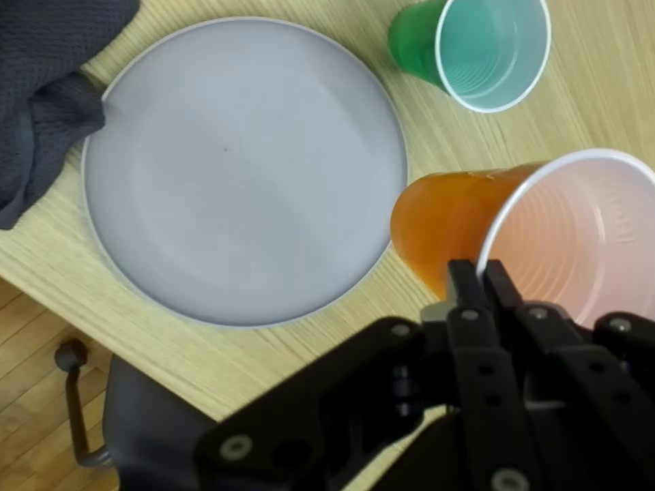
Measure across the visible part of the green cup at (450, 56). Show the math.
True size ≈ 12.4 cm
Edge pixels: (392, 56), (547, 56)
Apparent size = 547 - 392 = 155 px
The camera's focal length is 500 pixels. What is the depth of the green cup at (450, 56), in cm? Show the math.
Depth = focal length * true size / apparent size = 500 * 12.4 / 155 = 40.0 cm
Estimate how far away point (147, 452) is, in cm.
75.4
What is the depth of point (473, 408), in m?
0.09
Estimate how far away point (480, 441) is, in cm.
7.7
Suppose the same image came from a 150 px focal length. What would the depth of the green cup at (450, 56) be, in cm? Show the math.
Depth = focal length * true size / apparent size = 150 * 12.4 / 155 = 12.0 cm
